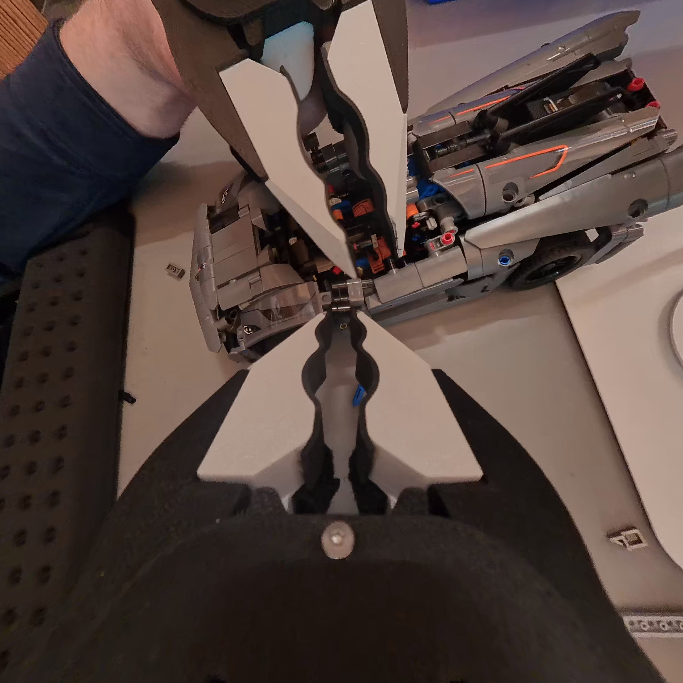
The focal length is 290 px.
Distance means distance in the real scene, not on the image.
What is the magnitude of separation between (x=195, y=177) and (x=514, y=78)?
26.2cm

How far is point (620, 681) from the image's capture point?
0.121 ft

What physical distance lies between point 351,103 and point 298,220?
2.12 inches

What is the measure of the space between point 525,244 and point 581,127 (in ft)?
0.193

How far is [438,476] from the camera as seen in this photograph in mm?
64

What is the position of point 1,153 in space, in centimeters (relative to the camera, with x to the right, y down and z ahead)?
(-24.0, -13.3, 20.2)

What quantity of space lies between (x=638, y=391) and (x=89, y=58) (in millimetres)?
389

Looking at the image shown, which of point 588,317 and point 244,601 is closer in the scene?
point 244,601

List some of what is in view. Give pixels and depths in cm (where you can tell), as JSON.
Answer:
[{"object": "dark blue sleeve", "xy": [55, 147], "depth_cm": 20.4}, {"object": "black perforated mat", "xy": [55, 406], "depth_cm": 21.1}, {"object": "small blue pin", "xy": [357, 394]}, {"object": "clear curved windscreen panel", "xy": [281, 302]}]

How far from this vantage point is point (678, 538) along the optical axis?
14.4 cm

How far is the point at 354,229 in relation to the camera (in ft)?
0.594

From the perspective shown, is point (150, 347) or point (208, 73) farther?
point (150, 347)

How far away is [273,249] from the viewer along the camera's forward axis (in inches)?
7.03

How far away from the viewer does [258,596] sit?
0.043 metres

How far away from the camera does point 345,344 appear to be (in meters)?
0.206

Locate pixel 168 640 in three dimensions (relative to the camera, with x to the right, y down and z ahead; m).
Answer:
(-0.024, 0.041, 0.039)

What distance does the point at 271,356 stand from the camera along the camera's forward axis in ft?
0.328

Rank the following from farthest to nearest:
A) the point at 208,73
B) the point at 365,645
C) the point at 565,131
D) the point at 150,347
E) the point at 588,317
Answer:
the point at 150,347 → the point at 588,317 → the point at 565,131 → the point at 208,73 → the point at 365,645
